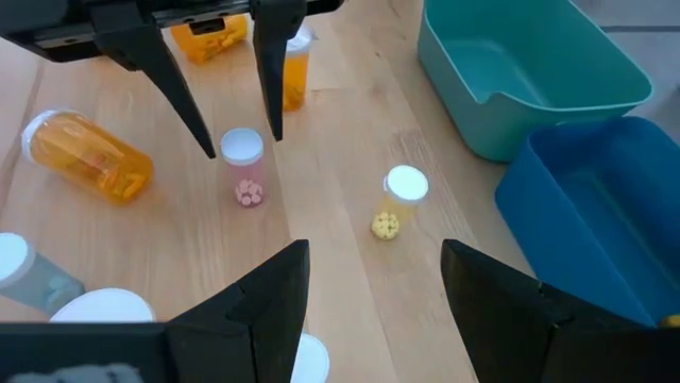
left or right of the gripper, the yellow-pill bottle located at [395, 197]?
right
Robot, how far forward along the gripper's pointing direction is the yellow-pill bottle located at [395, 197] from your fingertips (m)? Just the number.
0.098
